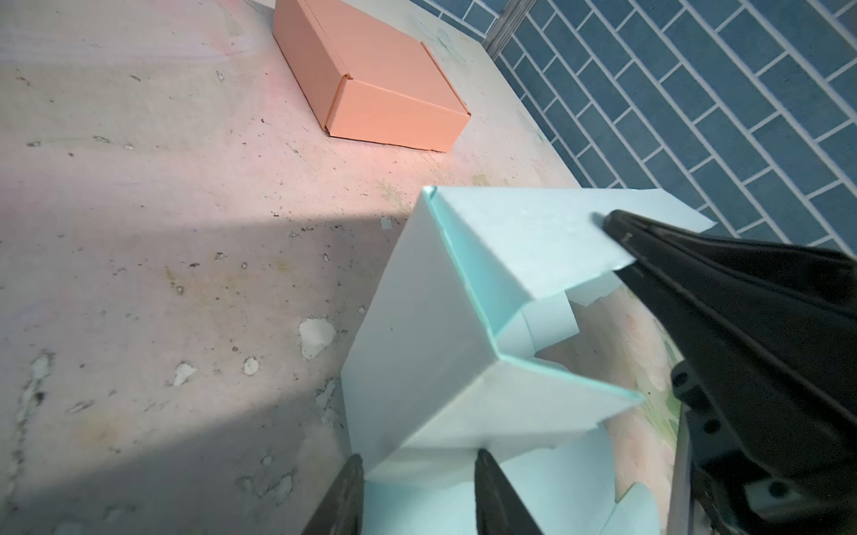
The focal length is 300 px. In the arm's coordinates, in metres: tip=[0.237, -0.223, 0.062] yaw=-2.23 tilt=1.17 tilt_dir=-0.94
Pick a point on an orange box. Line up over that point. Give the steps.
Orange box: at (379, 92)
Where the gripper would land: (414, 466)
Offset right in the image ≈ -0.025 m
Offset up in the image ≈ 0.228 m
Image right, in the arm's axes = (cos(yaw), sin(yaw)) = (cos(-2.23), sin(-2.23)) = (-0.612, -0.790)
Image up, in the arm's axes = (-sin(yaw), cos(yaw)) = (0.790, -0.612)
Move = offset right × image right + offset up × image up = -0.025 × (-0.612, -0.790) + 0.228 × (0.790, -0.612) = (0.195, -0.120) m
New position = tip + move = (0.237, -0.223) + (0.195, -0.120) = (0.432, -0.343) m
Distance to move = √(0.195² + (-0.120)²) = 0.229 m
Lined up already (within 0.02 m)? 0.229 ≥ 0.02, so no
